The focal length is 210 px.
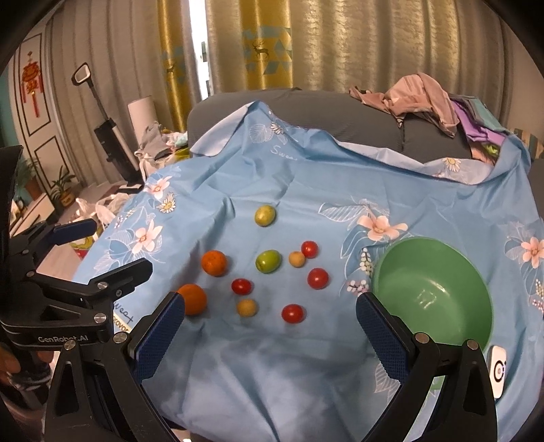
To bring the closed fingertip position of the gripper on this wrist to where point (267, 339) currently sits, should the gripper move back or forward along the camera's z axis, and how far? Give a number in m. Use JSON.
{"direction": "forward", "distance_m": 0.115}

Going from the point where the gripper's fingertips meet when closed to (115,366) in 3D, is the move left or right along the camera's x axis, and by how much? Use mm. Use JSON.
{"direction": "left", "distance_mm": 55}

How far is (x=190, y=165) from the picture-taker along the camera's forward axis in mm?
606

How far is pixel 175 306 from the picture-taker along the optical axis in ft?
0.311

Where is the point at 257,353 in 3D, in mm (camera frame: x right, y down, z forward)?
(-17, 149, 228)

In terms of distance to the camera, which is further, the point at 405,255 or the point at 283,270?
the point at 283,270

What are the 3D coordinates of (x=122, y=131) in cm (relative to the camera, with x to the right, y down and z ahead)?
(-109.5, -75.1, 112.6)

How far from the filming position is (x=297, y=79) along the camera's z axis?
2.754 feet

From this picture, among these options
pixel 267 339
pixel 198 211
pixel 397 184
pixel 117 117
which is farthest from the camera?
pixel 117 117

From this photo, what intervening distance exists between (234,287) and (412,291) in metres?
0.276

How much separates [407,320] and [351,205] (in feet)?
0.765

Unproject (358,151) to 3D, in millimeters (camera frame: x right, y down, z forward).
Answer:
(255, -239, 542)

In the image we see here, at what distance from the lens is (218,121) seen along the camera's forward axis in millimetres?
635

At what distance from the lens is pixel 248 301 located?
0.272m

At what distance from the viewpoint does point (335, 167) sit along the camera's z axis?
0.564m

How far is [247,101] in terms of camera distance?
1.969ft

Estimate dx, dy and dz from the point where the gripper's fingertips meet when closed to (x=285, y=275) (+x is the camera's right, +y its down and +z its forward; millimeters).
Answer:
(22, 30, 192)

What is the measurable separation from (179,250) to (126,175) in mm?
1245

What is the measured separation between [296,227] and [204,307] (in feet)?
0.721

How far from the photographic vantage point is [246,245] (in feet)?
1.226

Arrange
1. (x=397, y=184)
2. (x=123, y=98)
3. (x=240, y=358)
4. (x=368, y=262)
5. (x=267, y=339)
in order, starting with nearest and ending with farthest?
(x=240, y=358) → (x=267, y=339) → (x=368, y=262) → (x=397, y=184) → (x=123, y=98)

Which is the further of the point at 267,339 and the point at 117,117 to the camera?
the point at 117,117

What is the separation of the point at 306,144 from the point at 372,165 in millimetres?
211

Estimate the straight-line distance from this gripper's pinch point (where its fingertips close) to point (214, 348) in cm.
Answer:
14.4

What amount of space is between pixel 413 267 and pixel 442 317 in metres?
0.100

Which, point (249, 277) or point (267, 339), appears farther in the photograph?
point (249, 277)

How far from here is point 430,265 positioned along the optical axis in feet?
0.858
